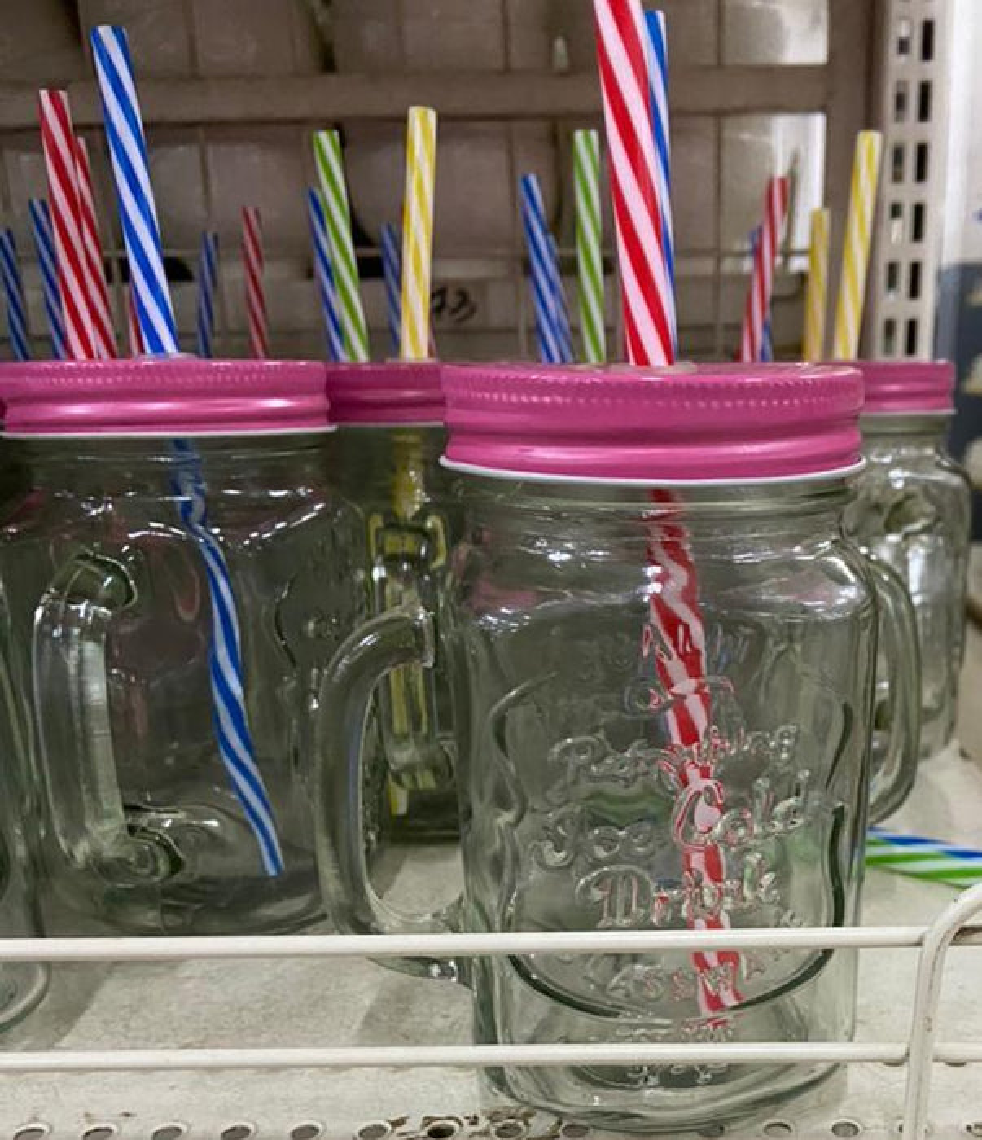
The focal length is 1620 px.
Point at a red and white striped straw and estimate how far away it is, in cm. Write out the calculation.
Position in the image: (65, 223)
Opposite edges: (52, 93), (82, 357)
Apparent size = √((82 - 52)² + (357 - 93)²) = 266 px
Real size ≈ 6.2 cm
Distance from the camera = focal length · real size / apparent size = 1620 · 6.2 / 266 = 37.8 cm
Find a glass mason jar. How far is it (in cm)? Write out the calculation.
Position in the image: (650, 717)
Opposite edges: (631, 1127), (663, 372)
Apparent size = √((663 - 631)² + (1127 - 372)²) = 756 px
Real size ≈ 15.5 cm
Distance from the camera = focal length · real size / apparent size = 1620 · 15.5 / 756 = 33.2 cm
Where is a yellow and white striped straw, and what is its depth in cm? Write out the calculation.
Position in the image: (419, 232)
Opposite edges: (412, 359), (422, 108)
Apparent size = √((422 - 412)² + (359 - 108)²) = 251 px
Real size ≈ 5.9 cm
Distance from the camera = focal length · real size / apparent size = 1620 · 5.9 / 251 = 38.1 cm
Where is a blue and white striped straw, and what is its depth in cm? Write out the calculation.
Position in the image: (188, 456)
Opposite edges: (103, 26), (272, 873)
Apparent size = √((272 - 103)² + (873 - 26)²) = 864 px
Real size ≈ 19.5 cm
Distance from the camera = focal length · real size / apparent size = 1620 · 19.5 / 864 = 36.6 cm
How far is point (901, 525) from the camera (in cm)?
48.7
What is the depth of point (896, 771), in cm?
38.2
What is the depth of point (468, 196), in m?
0.505
